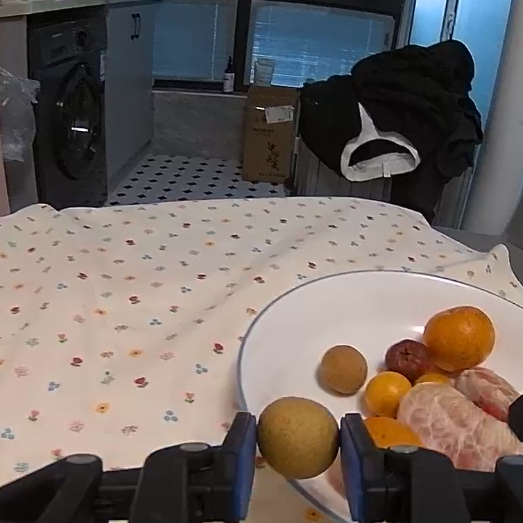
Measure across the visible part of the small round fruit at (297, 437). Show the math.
Physical size ≈ 2.4 cm
Edge pixels: (297, 397), (297, 478)
Apparent size = 478 − 397 = 81 px
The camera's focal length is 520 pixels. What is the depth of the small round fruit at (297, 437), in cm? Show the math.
Depth = focal length × physical size ÷ apparent size = 520 × 2.4 ÷ 81 = 15.4 cm
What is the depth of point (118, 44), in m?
1.893
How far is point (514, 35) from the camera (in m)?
1.034
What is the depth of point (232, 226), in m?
0.448
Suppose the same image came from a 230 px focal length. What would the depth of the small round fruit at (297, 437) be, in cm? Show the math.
Depth = focal length × physical size ÷ apparent size = 230 × 2.4 ÷ 81 = 6.8 cm
